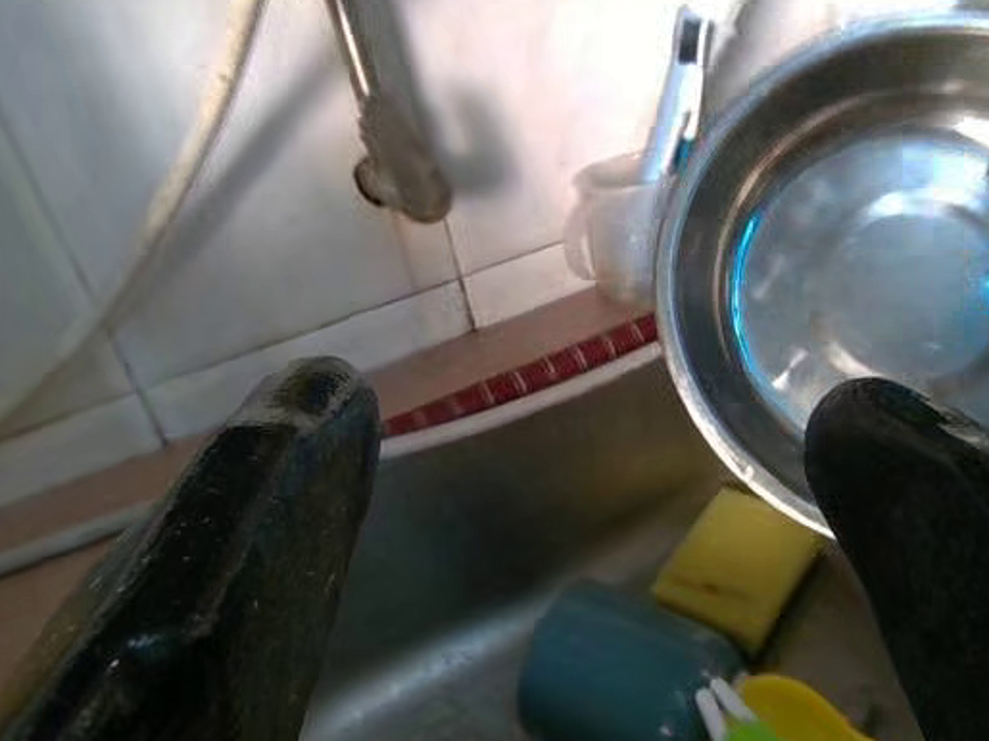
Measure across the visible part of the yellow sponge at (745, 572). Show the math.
True size ≈ 6.7 cm
Opposite edges: (686, 536), (789, 600)
Apparent size = sqrt((789 - 686)^2 + (600 - 536)^2) = 121 px
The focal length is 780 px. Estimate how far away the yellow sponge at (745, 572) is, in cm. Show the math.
Depth = focal length * true size / apparent size = 780 * 6.7 / 121 = 43.2 cm
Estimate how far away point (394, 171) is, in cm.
36.0
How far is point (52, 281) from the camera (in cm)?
37.5
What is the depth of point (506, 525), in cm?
43.3
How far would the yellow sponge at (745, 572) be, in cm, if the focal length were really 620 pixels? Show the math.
Depth = focal length * true size / apparent size = 620 * 6.7 / 121 = 34.3 cm
